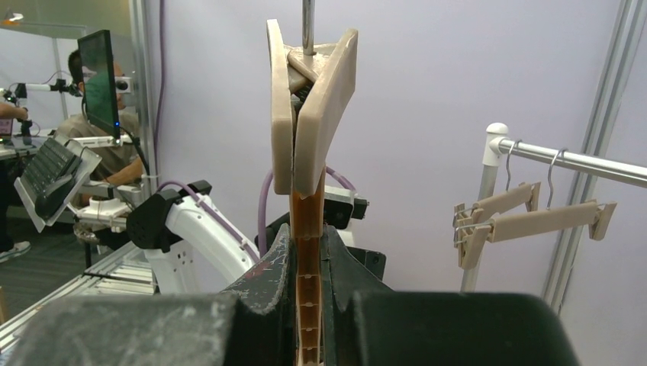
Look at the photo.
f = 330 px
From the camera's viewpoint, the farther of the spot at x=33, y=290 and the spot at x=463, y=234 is the spot at x=33, y=290.
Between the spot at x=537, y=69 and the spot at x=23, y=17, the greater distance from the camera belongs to the spot at x=23, y=17.
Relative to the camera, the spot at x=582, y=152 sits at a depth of 71.2 cm.
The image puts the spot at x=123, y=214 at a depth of 139.8 cm.
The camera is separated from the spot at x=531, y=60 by 67.8 cm.
